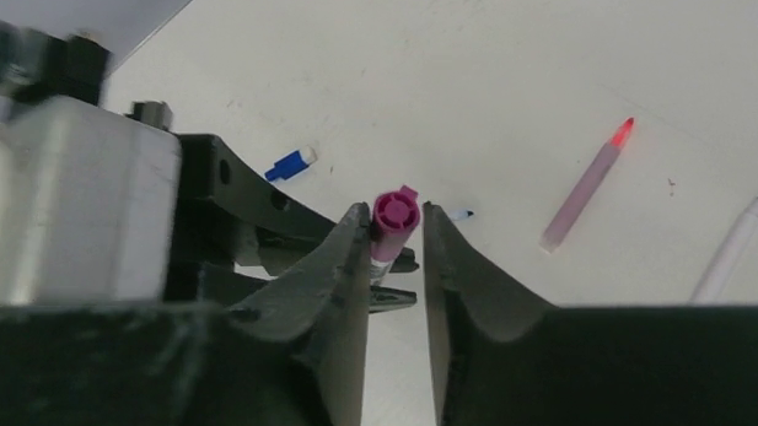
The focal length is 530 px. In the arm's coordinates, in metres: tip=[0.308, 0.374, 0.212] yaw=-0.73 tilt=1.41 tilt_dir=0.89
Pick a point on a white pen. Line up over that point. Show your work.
White pen: at (726, 258)
Where the gripper would land: (400, 216)
Gap right in the picture ≈ 0.128 m
Gap up in the picture ≈ 0.037 m, after correcting for the viewing angle (in raw pixels, the point is below the landing spot)
Picture right, in the arm's axes = (cos(yaw), sin(yaw)) = (cos(-0.73), sin(-0.73)) = (0.745, -0.667)
Picture up, in the arm's axes = (-sin(yaw), cos(yaw)) = (0.667, 0.745)
Move = gap right × picture right + gap up × picture up = 0.128 × (0.745, -0.667) + 0.037 × (0.667, 0.745) = (0.120, -0.058) m
Target = tip + move = (0.308, 0.374) + (0.120, -0.058) = (0.428, 0.316) m
Distance to move = √(0.120² + (-0.058)²) = 0.133 m
Lined up already (within 0.02 m)? 0.133 ≥ 0.02, so no
